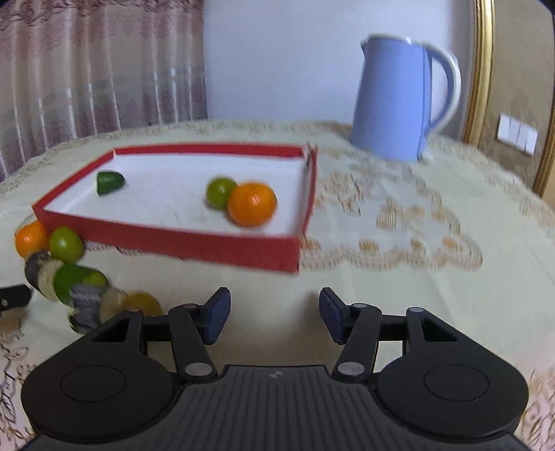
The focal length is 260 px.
which is wider irl, the blue kettle at (x=392, y=126) or the small orange at (x=253, y=202)?
Answer:
blue kettle
Given that the blue kettle at (x=392, y=126) won't move, must the green round fruit at (x=218, y=190) go left or right to reach it?
Answer:
right
In the image, to move the blue kettle at (x=392, y=126) to the small orange at (x=253, y=202), is the direction down or up?
Answer:
down
camera frame: the location of the green round fruit at (x=218, y=190) relative to the small orange at (x=253, y=202), as left/right, up/down, forward/back distances? Answer in m.
Answer:
left: 0.035 / up: 0.015 / forward: 0.022
Tell me whether the small orange at (x=253, y=202) has to head closer to the camera or farther from the camera to reach the blue kettle at (x=392, y=126).
Answer:
farther
